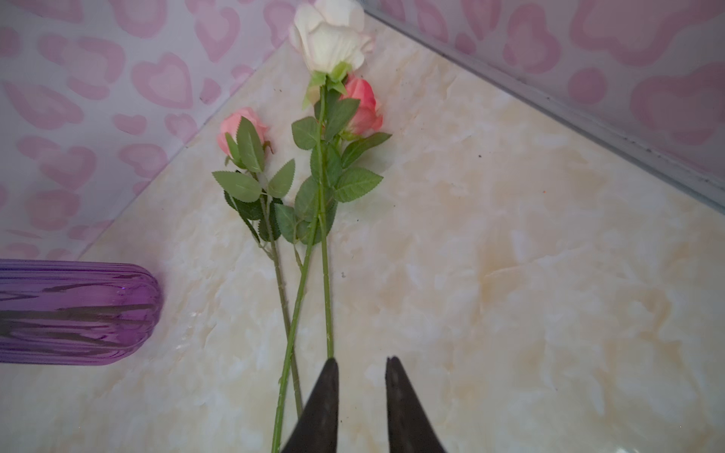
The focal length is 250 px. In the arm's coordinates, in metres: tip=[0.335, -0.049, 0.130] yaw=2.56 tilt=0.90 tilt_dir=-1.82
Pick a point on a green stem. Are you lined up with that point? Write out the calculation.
Green stem: at (313, 227)
Going straight down, the gripper lands at: (415, 350)
Offset right in the picture ≈ -0.089 m
Offset up in the picture ≈ 0.104 m
Picture right, in the arm's axes = (cos(yaw), sin(yaw)) = (cos(2.56), sin(2.56)) = (-0.836, 0.549)
Picture up, in the arm's axes = (-sin(yaw), cos(yaw)) = (-0.549, -0.836)
Move = offset right * picture right + offset up * picture up = -0.089 * (-0.836, 0.549) + 0.104 * (-0.549, -0.836) = (0.017, -0.136) m
New position = tip + move = (0.335, -0.049) + (0.017, -0.136) = (0.352, -0.185) m
Distance to move = sqrt(0.017^2 + (-0.136)^2) = 0.137 m
Lined up (within 0.02 m)? 0.137 >= 0.02, so no
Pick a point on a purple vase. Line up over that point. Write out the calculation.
Purple vase: at (79, 312)
Going straight down, the gripper lands at: (415, 350)
Offset right in the picture ≈ -0.302 m
Offset up in the picture ≈ 0.033 m
Picture right, in the arm's axes = (cos(yaw), sin(yaw)) = (cos(2.56), sin(2.56)) = (-0.836, 0.549)
Picture up, in the arm's axes = (-sin(yaw), cos(yaw)) = (-0.549, -0.836)
Move = offset right * picture right + offset up * picture up = -0.302 * (-0.836, 0.549) + 0.033 * (-0.549, -0.836) = (0.234, -0.193) m
New position = tip + move = (0.335, -0.049) + (0.234, -0.193) = (0.569, -0.242) m
Distance to move = sqrt(0.234^2 + (-0.193)^2) = 0.303 m
Lined up before moving (within 0.02 m)? 0.303 >= 0.02, so no
